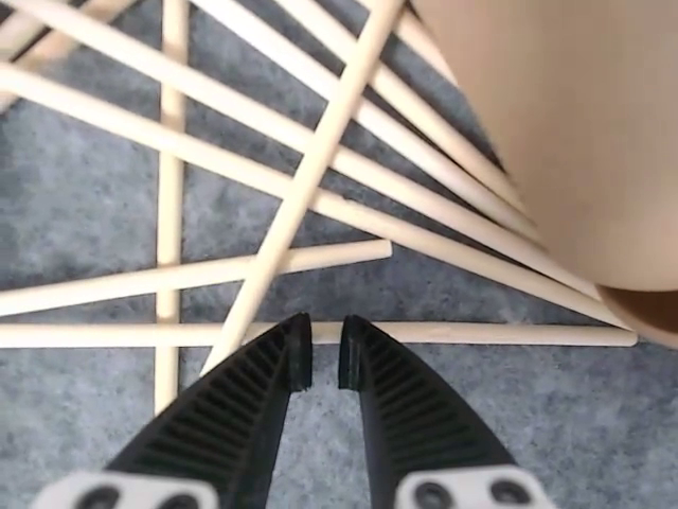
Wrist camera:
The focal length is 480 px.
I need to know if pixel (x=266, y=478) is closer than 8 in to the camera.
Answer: yes
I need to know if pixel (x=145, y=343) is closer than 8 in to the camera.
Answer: yes
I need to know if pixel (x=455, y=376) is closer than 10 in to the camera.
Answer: yes
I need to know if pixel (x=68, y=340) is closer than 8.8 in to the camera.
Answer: yes
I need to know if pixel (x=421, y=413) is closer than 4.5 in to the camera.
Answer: yes
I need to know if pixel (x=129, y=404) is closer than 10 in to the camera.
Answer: yes
